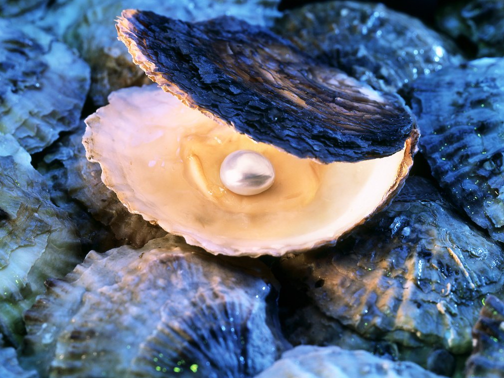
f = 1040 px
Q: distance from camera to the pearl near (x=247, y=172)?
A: 23.5 centimeters
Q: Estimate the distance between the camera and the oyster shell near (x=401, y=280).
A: 22.5 centimeters
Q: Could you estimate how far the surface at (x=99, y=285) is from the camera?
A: 21.9 centimeters
